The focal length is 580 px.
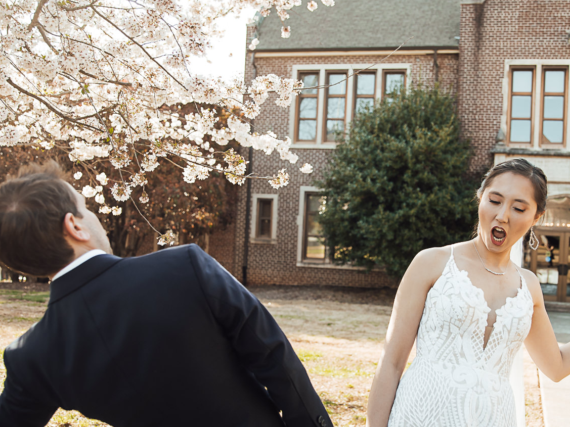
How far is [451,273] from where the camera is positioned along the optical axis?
80.2 inches

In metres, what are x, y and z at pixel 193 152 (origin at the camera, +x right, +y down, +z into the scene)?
(-0.81, -0.54, 5.41)

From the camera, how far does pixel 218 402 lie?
154 centimetres

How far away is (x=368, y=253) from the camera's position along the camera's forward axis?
17135mm

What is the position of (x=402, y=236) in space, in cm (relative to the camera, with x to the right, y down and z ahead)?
(329, 64, 1608)

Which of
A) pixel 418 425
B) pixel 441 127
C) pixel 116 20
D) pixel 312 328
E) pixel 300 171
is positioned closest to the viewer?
pixel 418 425

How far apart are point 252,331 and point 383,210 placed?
48.8 ft

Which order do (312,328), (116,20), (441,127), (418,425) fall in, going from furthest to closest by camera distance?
(441,127) > (312,328) > (116,20) > (418,425)

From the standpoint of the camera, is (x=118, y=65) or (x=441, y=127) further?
(x=441, y=127)

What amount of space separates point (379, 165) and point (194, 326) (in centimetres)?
1542

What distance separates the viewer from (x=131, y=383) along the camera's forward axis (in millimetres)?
1492

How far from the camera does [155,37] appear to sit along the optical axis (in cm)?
503

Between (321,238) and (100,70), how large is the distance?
50.2 feet

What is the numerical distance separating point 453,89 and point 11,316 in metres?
13.9

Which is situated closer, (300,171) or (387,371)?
(387,371)

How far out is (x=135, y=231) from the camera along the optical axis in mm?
19825

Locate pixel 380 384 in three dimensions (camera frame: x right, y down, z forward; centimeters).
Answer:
(33, 60, 199)

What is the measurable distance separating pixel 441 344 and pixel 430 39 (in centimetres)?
1864

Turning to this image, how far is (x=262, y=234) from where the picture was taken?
21306 millimetres

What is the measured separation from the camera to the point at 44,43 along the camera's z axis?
206 inches

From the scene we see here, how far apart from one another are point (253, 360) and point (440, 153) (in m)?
15.4

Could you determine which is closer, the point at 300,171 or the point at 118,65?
the point at 118,65

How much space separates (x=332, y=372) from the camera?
7.38 metres
